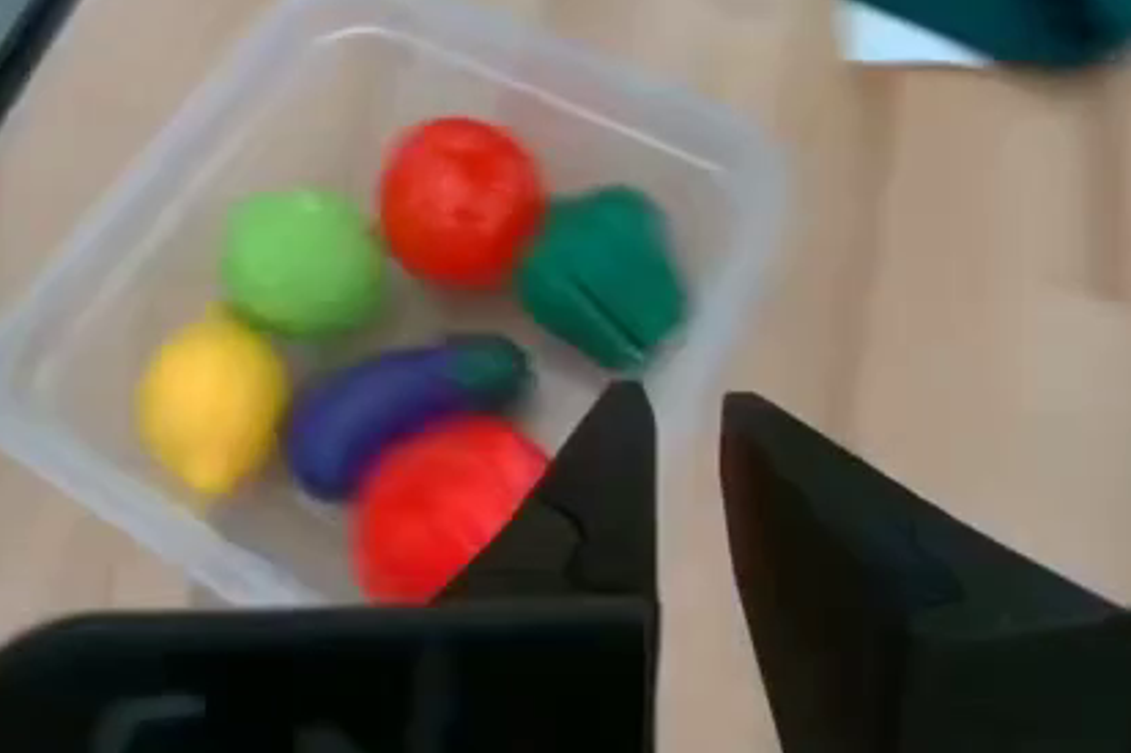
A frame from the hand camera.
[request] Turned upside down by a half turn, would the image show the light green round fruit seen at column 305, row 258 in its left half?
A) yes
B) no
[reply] B
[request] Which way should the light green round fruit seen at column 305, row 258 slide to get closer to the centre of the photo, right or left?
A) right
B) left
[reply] A
